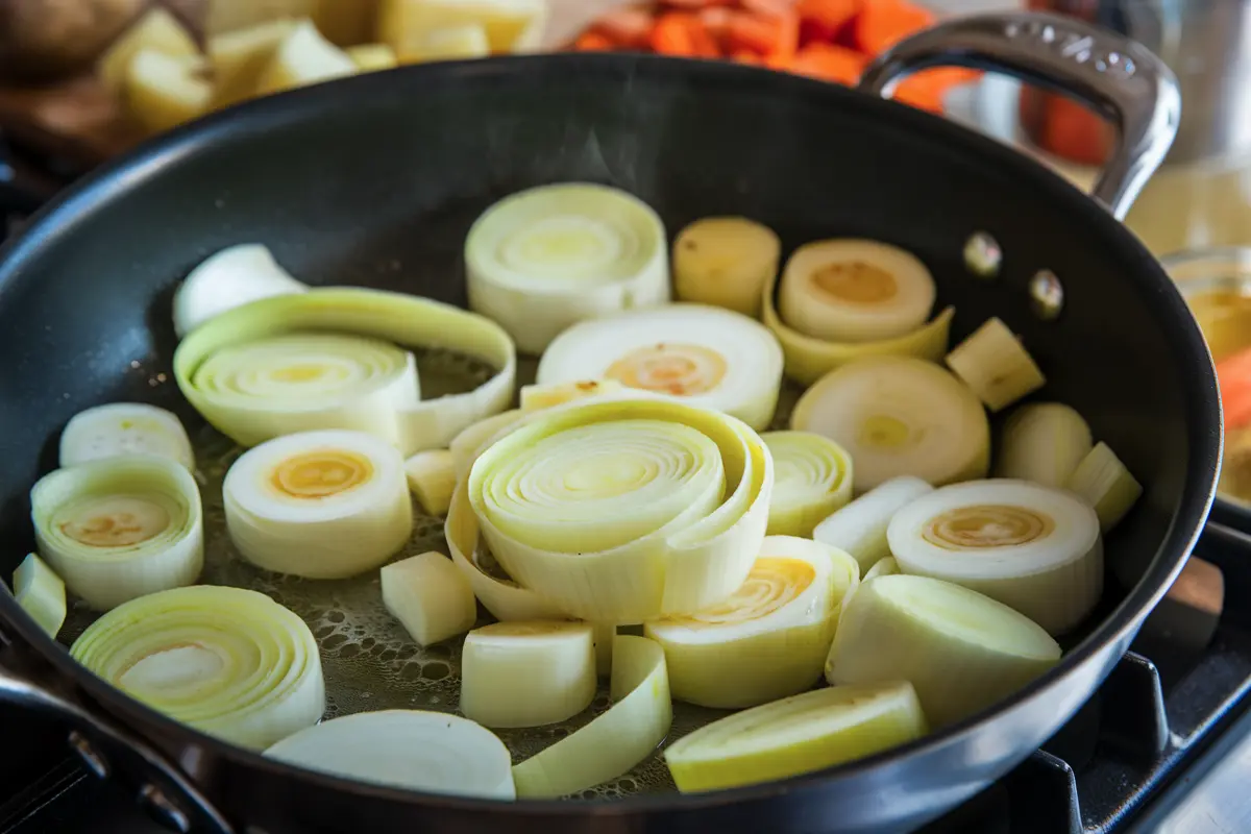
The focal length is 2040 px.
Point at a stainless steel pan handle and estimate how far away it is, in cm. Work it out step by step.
Pixel: (1062, 73)
Edge pixels: (914, 35), (1177, 125)
Size in pixels = sqrt((1177 - 914)^2 + (125 - 35)^2) = 278 px
True size: about 7.5 cm
Distance = focal length * true size / size in pixels = 2040 * 7.5 / 278 = 55.0 cm
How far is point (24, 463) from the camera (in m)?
0.532
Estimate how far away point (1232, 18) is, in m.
0.653
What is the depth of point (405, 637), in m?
0.508
